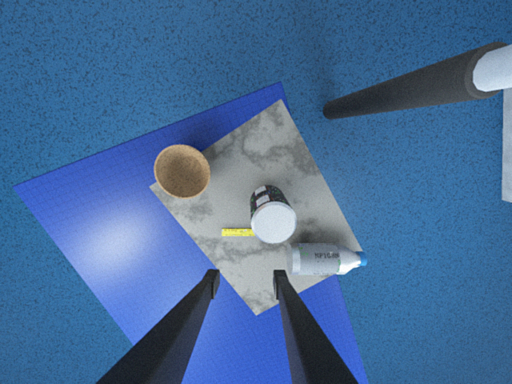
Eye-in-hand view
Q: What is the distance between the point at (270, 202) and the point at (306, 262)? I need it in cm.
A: 17.2
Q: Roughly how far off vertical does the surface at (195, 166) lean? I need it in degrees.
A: 89
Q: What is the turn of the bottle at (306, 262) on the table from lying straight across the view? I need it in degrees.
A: 2
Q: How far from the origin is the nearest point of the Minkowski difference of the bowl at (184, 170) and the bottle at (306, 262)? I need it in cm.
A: 21.1
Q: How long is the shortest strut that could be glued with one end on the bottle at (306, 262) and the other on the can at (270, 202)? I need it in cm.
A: 6.3
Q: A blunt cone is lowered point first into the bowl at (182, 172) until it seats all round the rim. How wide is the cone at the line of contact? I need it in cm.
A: 9.1
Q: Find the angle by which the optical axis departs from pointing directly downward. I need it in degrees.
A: 17
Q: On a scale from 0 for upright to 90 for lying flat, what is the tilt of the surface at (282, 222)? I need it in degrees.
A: 90
